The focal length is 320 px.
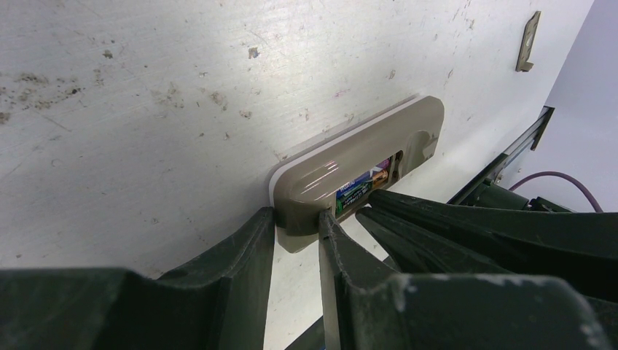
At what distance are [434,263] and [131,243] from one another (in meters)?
0.118

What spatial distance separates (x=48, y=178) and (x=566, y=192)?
2.633 feet

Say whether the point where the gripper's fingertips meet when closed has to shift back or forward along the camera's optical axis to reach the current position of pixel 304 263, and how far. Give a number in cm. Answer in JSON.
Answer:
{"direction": "forward", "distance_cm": 5.4}

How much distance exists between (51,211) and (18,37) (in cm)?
4.6

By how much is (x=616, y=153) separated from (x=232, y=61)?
0.720 metres

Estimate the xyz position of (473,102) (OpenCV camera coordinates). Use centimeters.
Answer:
(15.2, -7.0, 28.8)

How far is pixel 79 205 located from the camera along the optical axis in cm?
9.3

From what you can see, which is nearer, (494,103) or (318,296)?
(318,296)

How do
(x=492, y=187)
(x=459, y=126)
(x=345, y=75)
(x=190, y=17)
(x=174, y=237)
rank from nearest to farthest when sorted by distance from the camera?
(x=190, y=17) < (x=174, y=237) < (x=345, y=75) < (x=459, y=126) < (x=492, y=187)

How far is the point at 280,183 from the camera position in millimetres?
137

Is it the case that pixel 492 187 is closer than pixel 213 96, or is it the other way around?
pixel 213 96

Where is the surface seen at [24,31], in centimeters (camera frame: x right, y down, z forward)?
(-6.2, -3.2, 6.9)

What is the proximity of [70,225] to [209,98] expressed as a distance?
2.26 inches

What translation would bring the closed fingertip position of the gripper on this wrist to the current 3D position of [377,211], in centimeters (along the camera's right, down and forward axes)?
(4.2, 0.0, 1.6)

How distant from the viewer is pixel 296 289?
212mm

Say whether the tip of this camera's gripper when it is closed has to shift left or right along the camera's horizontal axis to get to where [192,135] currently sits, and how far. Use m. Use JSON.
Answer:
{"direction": "left", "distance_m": 0.034}

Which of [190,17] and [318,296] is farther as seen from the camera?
[318,296]

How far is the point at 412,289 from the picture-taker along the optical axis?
0.106ft

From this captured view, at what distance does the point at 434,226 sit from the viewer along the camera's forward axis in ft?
0.484

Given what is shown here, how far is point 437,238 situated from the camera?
0.139 m

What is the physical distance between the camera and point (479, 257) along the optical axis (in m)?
0.130

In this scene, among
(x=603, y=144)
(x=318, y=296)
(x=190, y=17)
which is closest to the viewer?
(x=190, y=17)

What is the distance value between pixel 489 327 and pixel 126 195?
104mm

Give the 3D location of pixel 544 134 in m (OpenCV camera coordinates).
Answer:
(0.472, -0.088, 0.621)

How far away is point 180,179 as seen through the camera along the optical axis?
112 mm

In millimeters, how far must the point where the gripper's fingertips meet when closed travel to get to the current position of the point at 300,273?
72

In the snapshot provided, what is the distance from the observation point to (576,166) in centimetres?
59.9
